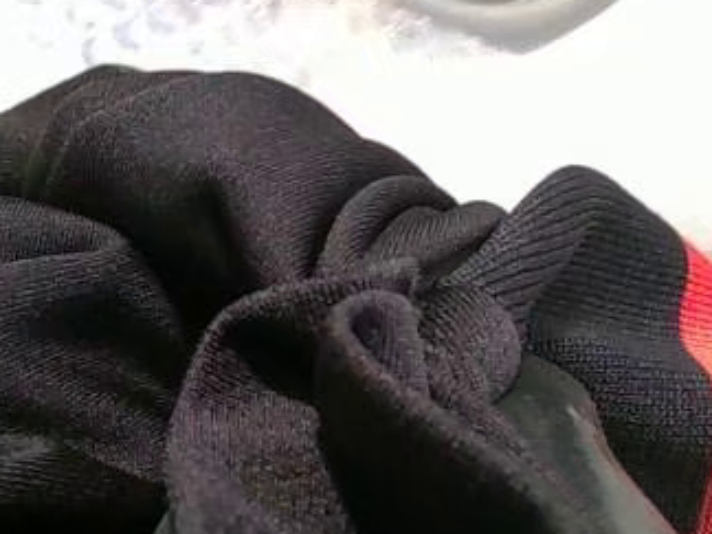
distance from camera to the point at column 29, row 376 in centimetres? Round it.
9
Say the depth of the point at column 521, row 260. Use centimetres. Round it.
9
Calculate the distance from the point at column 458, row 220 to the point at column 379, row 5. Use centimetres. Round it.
15
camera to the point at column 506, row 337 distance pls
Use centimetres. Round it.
8
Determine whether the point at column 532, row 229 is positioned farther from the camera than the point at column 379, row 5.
No
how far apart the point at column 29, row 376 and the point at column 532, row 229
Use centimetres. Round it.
5
